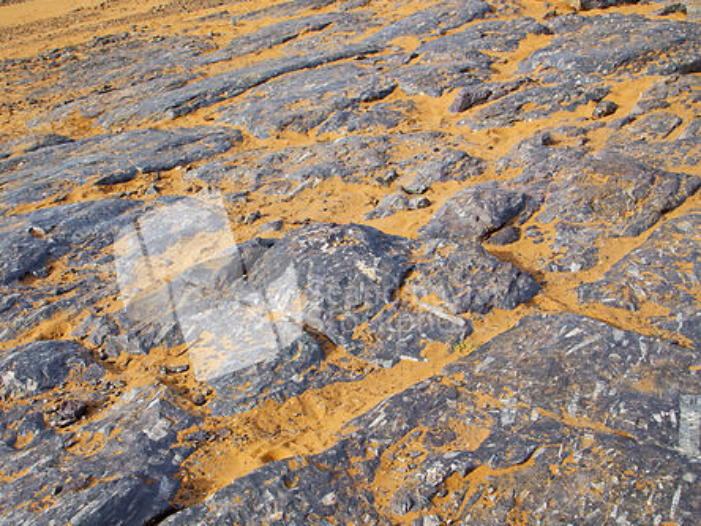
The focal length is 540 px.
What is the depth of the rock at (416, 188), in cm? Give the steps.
Endpoints: (405, 191), (426, 183)
Real span ~ 21.4 cm
Span in pixels = sqrt((426 - 405)**2 + (191 - 183)**2) = 22 px
Distance from the camera = focal length * real span / span in pixels = 540 * 21.4 / 22 = 525.3 cm
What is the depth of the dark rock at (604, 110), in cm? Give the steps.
Endpoints: (592, 113), (617, 105)
Real span ~ 27.2 cm
Span in pixels = sqrt((617 - 592)**2 + (113 - 105)**2) = 26 px
Distance from the camera = focal length * real span / span in pixels = 540 * 27.2 / 26 = 564.9 cm
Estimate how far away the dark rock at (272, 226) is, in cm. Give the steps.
Endpoints: (259, 228), (282, 224)
Real span ~ 21.1 cm
Span in pixels = sqrt((282 - 259)**2 + (228 - 224)**2) = 23 px
Distance from the camera = focal length * real span / span in pixels = 540 * 21.1 / 23 = 495.4 cm
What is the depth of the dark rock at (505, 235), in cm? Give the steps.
Endpoints: (486, 241), (520, 231)
Real span ~ 27.7 cm
Span in pixels = sqrt((520 - 486)**2 + (241 - 231)**2) = 35 px
Distance from the camera = focal length * real span / span in pixels = 540 * 27.7 / 35 = 427.4 cm
